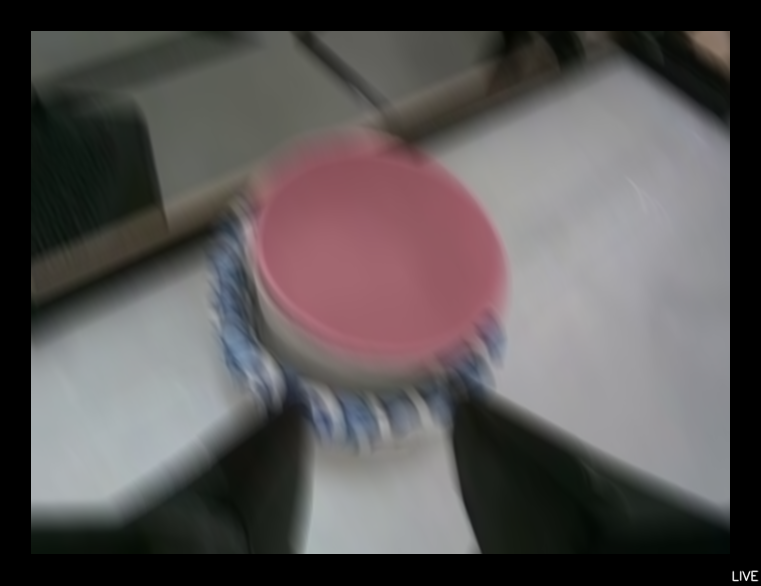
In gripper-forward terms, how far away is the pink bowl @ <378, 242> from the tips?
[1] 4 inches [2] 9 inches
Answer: [2]
